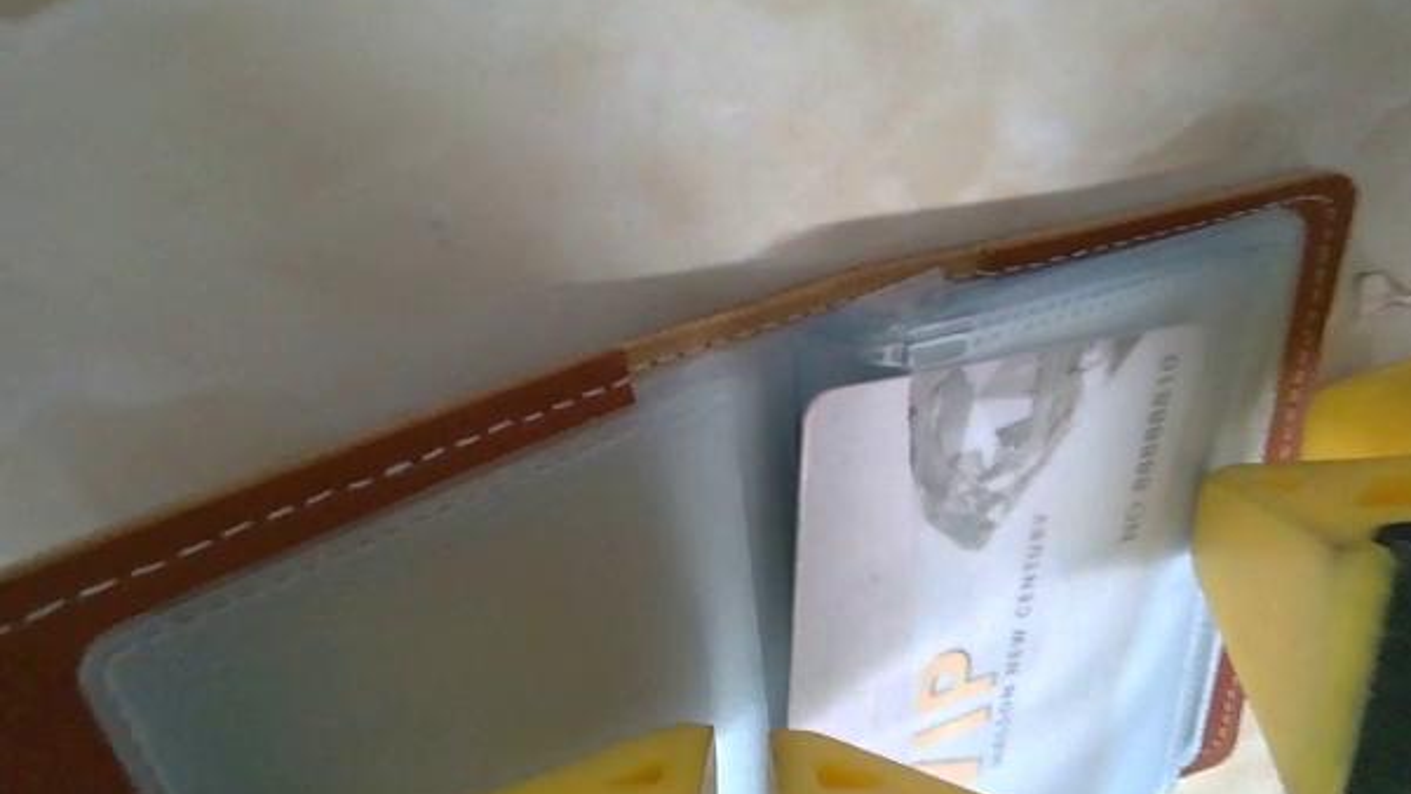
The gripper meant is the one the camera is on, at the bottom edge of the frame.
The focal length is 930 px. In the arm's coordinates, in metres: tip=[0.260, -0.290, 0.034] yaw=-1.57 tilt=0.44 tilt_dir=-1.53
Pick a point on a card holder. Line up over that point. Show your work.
Card holder: at (278, 673)
Where the gripper would land: (690, 687)
Offset right in the picture ~ -0.040 m
Offset up in the picture ~ 0.015 m
Picture right, in the arm's axes = (cos(yaw), sin(yaw)) = (cos(-1.57), sin(-1.57)) = (0.001, -1.000)
Picture up, in the arm's axes = (-sin(yaw), cos(yaw)) = (1.000, 0.001)
Move = offset right * picture right + offset up * picture up = -0.040 * (0.001, -1.000) + 0.015 * (1.000, 0.001) = (0.015, 0.040) m
New position = tip + move = (0.260, -0.290) + (0.015, 0.040) = (0.275, -0.250) m
Distance to move = sqrt(0.015**2 + 0.040**2) = 0.043 m
Lined up before moving (within 0.02 m)? 0.043 >= 0.02, so no
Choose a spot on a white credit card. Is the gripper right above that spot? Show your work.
White credit card: at (994, 508)
Where the gripper would land: (690, 687)
Offset right in the picture ~ 0.032 m
Offset up in the picture ~ 0.021 m
Picture right, in the arm's axes = (cos(yaw), sin(yaw)) = (cos(-1.57), sin(-1.57)) = (0.001, -1.000)
Picture up, in the arm's axes = (-sin(yaw), cos(yaw)) = (1.000, 0.001)
Move = offset right * picture right + offset up * picture up = 0.032 * (0.001, -1.000) + 0.021 * (1.000, 0.001) = (0.021, -0.032) m
New position = tip + move = (0.260, -0.290) + (0.021, -0.032) = (0.281, -0.322) m
Distance to move = sqrt(0.021**2 + (-0.032)**2) = 0.038 m
Lined up (within 0.02 m)? 0.038 >= 0.02, so no
